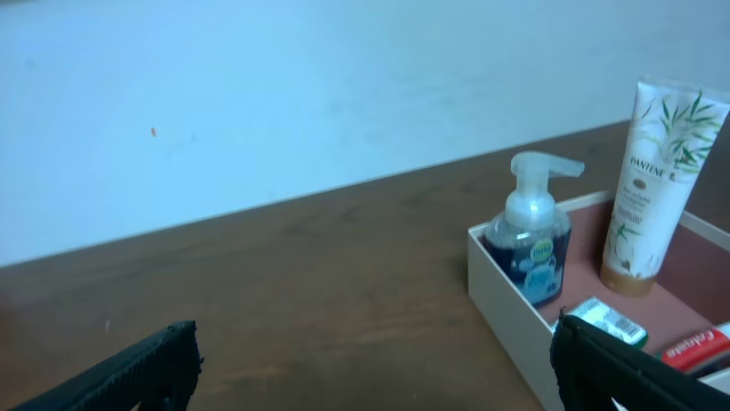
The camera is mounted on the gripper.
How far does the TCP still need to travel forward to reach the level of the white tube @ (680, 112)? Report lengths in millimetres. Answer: 218
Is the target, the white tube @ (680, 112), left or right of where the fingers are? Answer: right
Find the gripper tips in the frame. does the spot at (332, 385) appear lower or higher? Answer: lower
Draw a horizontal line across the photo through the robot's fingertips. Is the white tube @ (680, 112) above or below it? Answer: above
